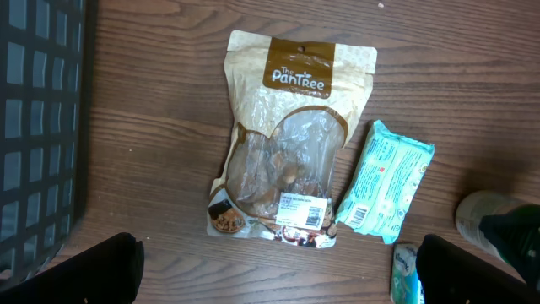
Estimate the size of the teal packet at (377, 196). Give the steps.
Real span ≈ 11.7 cm
Edge pixels: (362, 233), (404, 136)
Apparent span = √((404 − 362)² + (233 − 136)²) = 106 px
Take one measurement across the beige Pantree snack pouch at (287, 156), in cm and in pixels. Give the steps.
Real span ≈ 21.6 cm
Edge pixels: (277, 239), (302, 42)
Apparent span = √((302 − 277)² + (239 − 42)²) = 199 px
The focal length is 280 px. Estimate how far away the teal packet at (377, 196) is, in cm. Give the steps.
Distance = focal length × real span / apparent span = 280 × 11.7 / 106 = 30.9 cm
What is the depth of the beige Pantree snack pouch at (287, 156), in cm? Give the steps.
Distance = focal length × real span / apparent span = 280 × 21.6 / 199 = 30.4 cm
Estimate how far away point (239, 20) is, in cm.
29.9
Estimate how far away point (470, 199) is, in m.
0.321
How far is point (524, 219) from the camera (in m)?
0.241
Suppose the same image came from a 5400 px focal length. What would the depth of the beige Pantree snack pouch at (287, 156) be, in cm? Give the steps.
Distance = focal length × real span / apparent span = 5400 × 21.6 / 199 = 586.1 cm
